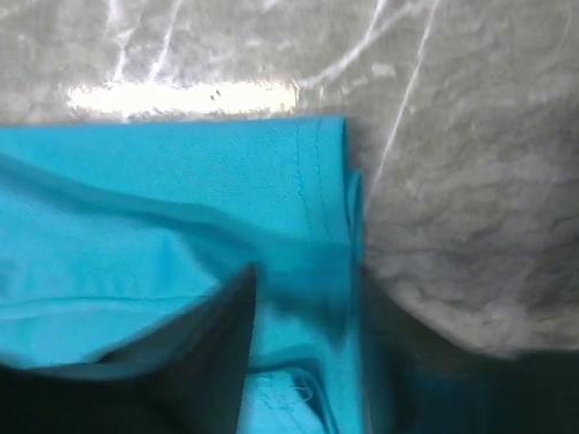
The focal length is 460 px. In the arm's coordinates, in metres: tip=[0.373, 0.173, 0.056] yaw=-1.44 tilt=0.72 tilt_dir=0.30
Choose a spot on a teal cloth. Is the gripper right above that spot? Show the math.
Teal cloth: at (81, 233)
Where the gripper would land: (321, 251)
Gap right in the image ≈ -0.099 m
Gap up in the image ≈ 0.006 m
Image right, in the arm's axes = (cos(yaw), sin(yaw)) = (cos(-1.44), sin(-1.44)) = (0.130, -0.991)
Image up, in the arm's axes = (-sin(yaw), cos(yaw)) = (0.991, 0.130)
Move = gap right · image right + gap up · image up = -0.099 · (0.130, -0.991) + 0.006 · (0.991, 0.130) = (-0.007, 0.099) m
Goal = tip + move = (0.373, 0.173) + (-0.007, 0.099) = (0.366, 0.272) m
Distance to move = √((-0.007)² + 0.099²) = 0.099 m
Lined up (within 0.02 m)? 0.099 ≥ 0.02, so no
